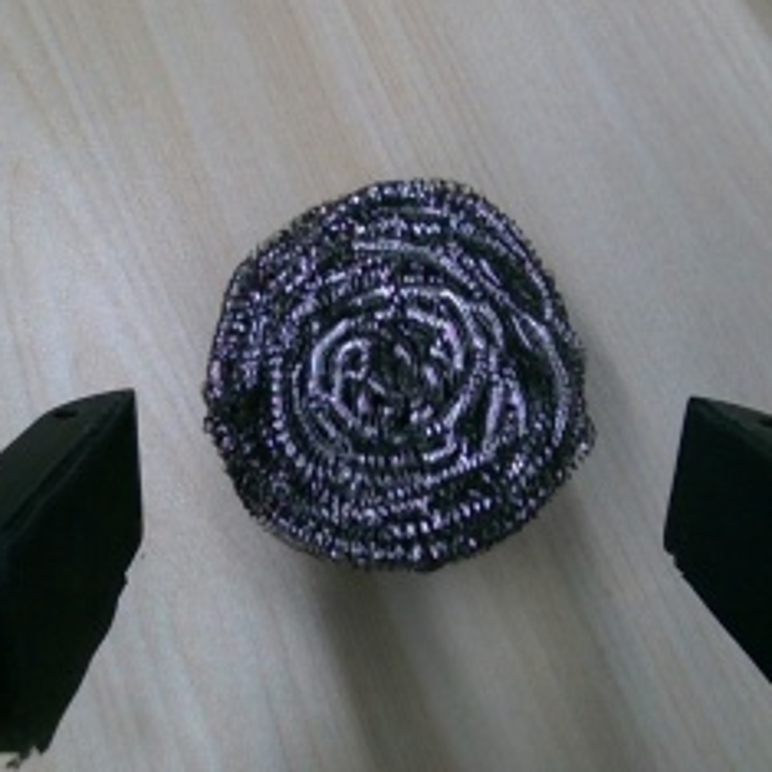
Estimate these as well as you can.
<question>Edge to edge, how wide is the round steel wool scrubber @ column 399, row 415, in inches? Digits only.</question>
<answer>2.1</answer>
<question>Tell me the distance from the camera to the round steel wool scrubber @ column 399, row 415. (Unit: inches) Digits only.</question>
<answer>3.8</answer>
